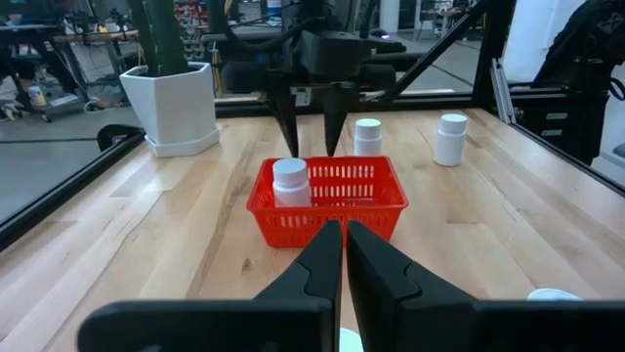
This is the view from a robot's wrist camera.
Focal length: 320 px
Input: 800 millimetres forward along the gripper axis — would that still leave it short of the white-capped bottle at pixel (367,138)? Reply YES or NO.
Output: NO
Input: gap between jaw tips and the red basket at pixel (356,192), in mm? Leave out the unit.
Output: 298
Input: Which way should the end effector shift to line up with the white-capped bottle at pixel (367,138), left or right?
Output: right
